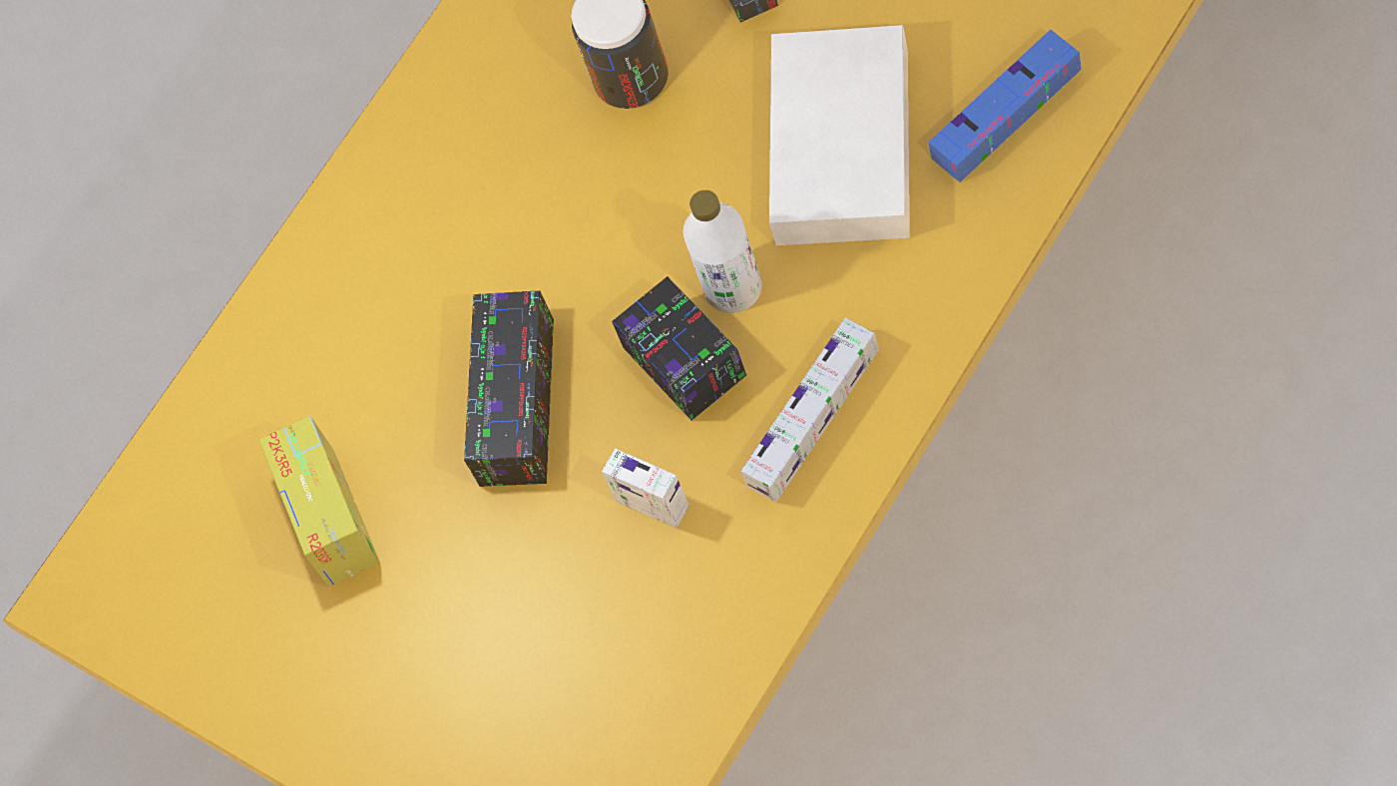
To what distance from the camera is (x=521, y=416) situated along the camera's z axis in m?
3.17

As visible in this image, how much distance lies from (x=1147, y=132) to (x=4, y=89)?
1.60m

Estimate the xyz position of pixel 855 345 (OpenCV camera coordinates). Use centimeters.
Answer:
(16.4, -5.0, 317.9)

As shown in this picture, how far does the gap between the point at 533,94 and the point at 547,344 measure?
330mm

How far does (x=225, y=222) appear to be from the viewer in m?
4.15

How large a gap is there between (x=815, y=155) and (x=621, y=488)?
1.407 ft

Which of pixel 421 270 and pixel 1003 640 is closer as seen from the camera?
pixel 421 270

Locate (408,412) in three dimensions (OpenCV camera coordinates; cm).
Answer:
(-31.3, 2.1, 328.1)

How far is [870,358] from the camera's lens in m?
3.21

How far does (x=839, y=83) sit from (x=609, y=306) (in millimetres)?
349

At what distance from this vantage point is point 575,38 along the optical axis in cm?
329.8

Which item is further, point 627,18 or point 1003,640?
point 1003,640

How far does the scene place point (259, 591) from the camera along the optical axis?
10.567 feet

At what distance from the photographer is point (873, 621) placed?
3.75 m

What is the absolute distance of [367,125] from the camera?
11.289 feet

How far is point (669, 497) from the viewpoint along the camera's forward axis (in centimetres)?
311.4

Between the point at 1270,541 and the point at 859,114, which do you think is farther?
the point at 1270,541
